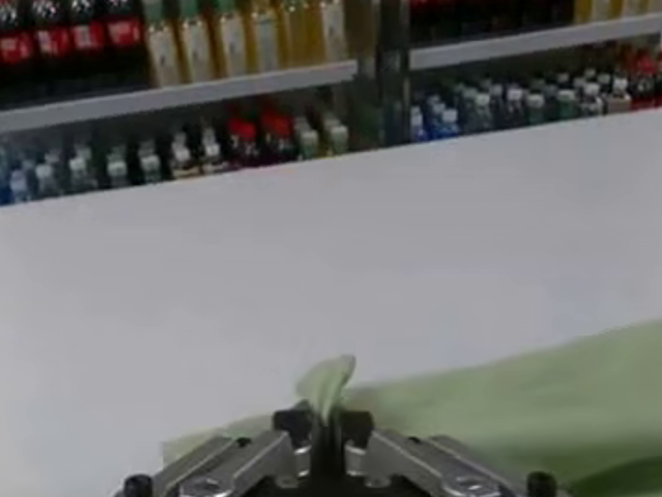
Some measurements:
### Which of the two, the spot at pixel (421, 43) or the spot at pixel (336, 108), is further from the camera?
Options: the spot at pixel (421, 43) | the spot at pixel (336, 108)
the spot at pixel (336, 108)

### Let me know the depth of the spot at pixel (10, 78).
Options: 118cm | 58cm
118cm

### What's the length of the vector from the spot at pixel (336, 108) to the spot at pixel (492, 15)?
Options: 25cm | 42cm
42cm

### How much distance lies between the spot at pixel (10, 78) and the spot at pixel (303, 230), point to point?
Options: 102cm | 47cm
102cm

### What's the depth of the spot at pixel (303, 230) in this frame?
Options: 14cm | 25cm | 45cm
45cm

### How far from the camera would you say the spot at pixel (134, 177) is?
Options: 42cm | 136cm | 76cm | 245cm
136cm

